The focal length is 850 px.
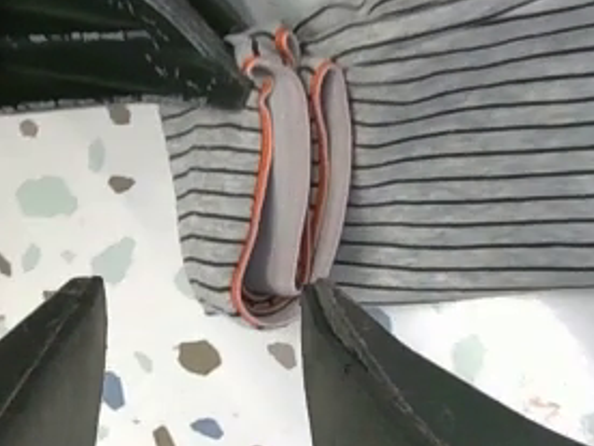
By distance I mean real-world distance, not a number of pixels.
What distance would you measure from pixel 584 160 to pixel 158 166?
0.130 metres

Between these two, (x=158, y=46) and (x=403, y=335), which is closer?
(x=158, y=46)

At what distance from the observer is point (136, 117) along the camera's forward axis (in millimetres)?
278

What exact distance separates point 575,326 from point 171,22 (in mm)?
132

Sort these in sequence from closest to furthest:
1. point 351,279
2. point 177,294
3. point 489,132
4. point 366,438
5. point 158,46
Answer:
point 366,438, point 158,46, point 489,132, point 351,279, point 177,294

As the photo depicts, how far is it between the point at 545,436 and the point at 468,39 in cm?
16.6

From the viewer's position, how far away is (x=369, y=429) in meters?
0.091

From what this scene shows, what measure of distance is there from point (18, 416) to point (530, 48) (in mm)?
180

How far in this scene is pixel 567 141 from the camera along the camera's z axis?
226mm

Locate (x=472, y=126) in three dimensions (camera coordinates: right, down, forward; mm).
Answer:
(47, -26, 235)

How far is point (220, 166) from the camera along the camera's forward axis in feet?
0.828

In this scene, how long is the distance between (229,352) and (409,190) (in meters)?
0.081

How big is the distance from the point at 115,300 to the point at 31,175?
56 millimetres

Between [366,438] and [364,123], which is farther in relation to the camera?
[364,123]

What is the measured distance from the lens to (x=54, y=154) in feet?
0.964

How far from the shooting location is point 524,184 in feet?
0.759

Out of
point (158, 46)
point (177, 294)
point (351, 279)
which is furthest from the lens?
point (177, 294)

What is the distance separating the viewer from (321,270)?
0.782ft

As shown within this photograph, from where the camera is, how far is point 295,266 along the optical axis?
0.754 ft

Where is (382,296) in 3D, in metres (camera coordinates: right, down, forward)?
(0.024, 0.021, 0.251)

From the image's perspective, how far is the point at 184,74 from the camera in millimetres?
219

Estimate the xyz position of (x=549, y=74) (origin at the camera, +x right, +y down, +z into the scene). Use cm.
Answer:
(6.5, -3.9, 22.5)

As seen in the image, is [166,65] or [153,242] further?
[153,242]
